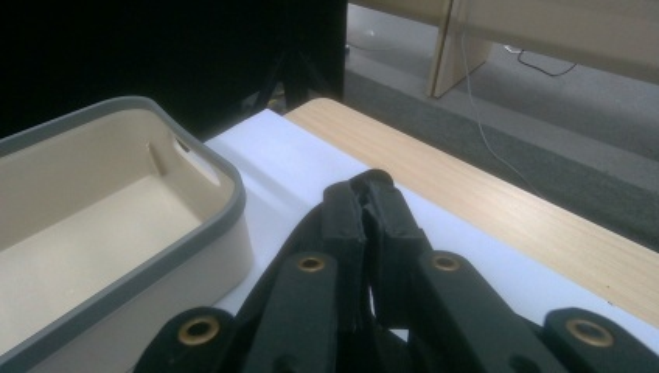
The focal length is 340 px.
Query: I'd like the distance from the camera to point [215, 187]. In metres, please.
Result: 0.271 metres.
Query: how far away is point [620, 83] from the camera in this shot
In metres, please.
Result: 1.759 metres.
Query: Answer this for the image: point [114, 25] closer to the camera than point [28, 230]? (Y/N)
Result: N.
